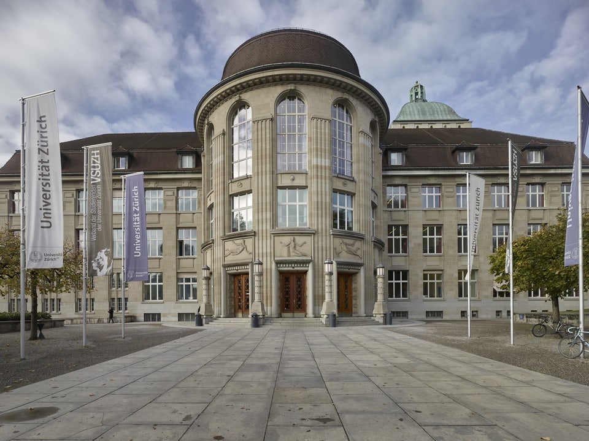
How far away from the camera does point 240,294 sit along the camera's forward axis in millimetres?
30938

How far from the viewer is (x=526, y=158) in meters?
40.0

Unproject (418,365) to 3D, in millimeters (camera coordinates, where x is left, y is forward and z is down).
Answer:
(-3220, 11273, 3769)

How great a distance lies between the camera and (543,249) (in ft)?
67.5

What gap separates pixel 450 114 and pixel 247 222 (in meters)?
48.2

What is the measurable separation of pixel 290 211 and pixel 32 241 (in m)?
18.4

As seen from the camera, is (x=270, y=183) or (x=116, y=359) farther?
(x=270, y=183)

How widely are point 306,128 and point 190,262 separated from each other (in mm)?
17644

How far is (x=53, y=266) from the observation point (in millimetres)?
13430

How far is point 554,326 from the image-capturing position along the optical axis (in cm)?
2319

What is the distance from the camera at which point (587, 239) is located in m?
18.6

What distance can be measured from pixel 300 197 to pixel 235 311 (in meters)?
9.44

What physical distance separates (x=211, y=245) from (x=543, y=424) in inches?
1179

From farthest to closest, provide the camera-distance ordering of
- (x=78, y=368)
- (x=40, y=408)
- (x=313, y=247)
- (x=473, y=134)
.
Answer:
(x=473, y=134), (x=313, y=247), (x=78, y=368), (x=40, y=408)

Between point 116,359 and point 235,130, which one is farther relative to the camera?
point 235,130

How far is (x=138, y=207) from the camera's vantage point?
20984 millimetres

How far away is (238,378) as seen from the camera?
378 inches

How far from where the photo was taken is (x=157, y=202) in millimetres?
41000

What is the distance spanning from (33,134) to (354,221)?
71.3 ft

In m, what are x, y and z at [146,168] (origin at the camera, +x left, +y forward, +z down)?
(13.96, 40.97, -4.85)

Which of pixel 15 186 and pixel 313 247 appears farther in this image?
pixel 15 186

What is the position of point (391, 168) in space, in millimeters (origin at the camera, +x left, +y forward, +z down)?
(-8831, 39750, -4710)

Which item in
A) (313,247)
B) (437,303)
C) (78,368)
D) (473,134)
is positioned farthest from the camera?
(473,134)
